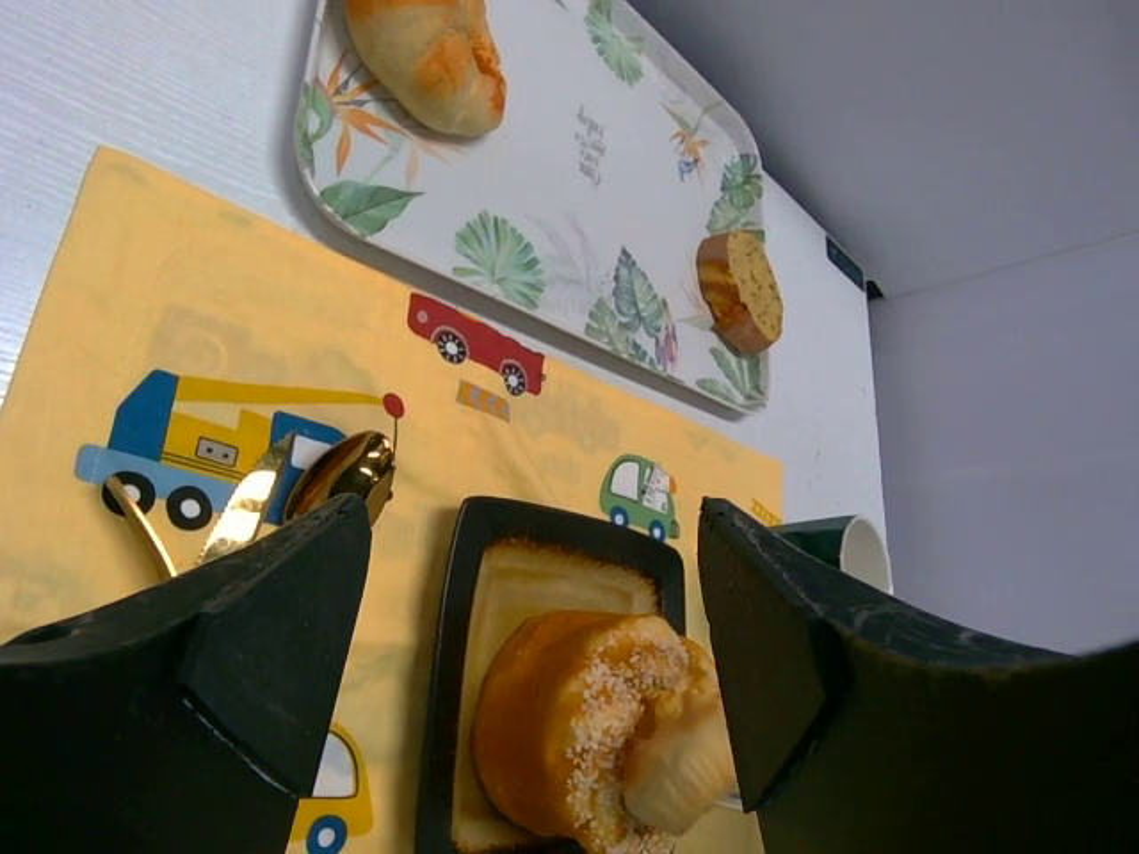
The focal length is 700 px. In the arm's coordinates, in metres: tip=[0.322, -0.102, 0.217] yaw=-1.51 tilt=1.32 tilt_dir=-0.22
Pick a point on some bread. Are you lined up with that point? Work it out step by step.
Bread: at (429, 48)
Spot straight below the gripper: (186, 580)
Error right in the picture ≈ 0.056 m
Error up in the picture ≈ 0.276 m
Picture right, in the arm's axes = (cos(yaw), sin(yaw)) = (cos(-1.51), sin(-1.51)) = (0.061, -0.998)
Picture up, in the arm's axes = (-sin(yaw), cos(yaw)) = (0.998, 0.061)
Move = error right × picture right + error up × picture up = 0.056 × (0.061, -0.998) + 0.276 × (0.998, 0.061) = (0.279, -0.039) m
Goal = tip + move = (0.322, -0.102) + (0.279, -0.039) = (0.601, -0.141) m
Length of the move = √(0.279² + (-0.039)²) = 0.282 m
Lined up (within 0.02 m)? 0.282 ≥ 0.02, so no
